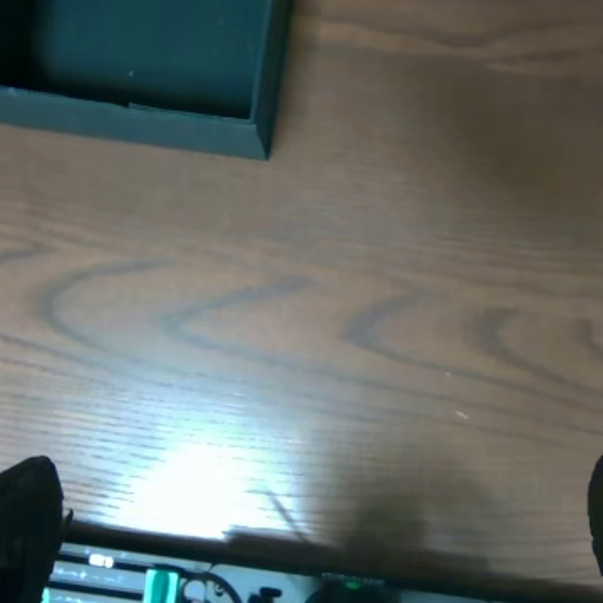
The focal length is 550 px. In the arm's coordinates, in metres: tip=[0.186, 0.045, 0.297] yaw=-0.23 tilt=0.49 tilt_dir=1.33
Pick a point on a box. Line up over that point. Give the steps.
Box: at (151, 72)
Where the gripper would land: (316, 371)
Error right in the image ≈ -0.127 m
Error up in the image ≈ 0.227 m
Image right, in the arm's axes = (cos(yaw), sin(yaw)) = (cos(-0.23), sin(-0.23)) = (0.974, -0.228)
Image up, in the arm's axes = (-sin(yaw), cos(yaw)) = (0.228, 0.974)
Move = error right · image right + error up · image up = -0.127 · (0.974, -0.228) + 0.227 · (0.228, 0.974) = (-0.072, 0.250) m
New position = tip + move = (0.186, 0.045) + (-0.072, 0.250) = (0.114, 0.295) m
Distance to move = √((-0.072)² + 0.250²) = 0.260 m
Lined up before moving (within 0.02 m)? 0.260 ≥ 0.02, so no
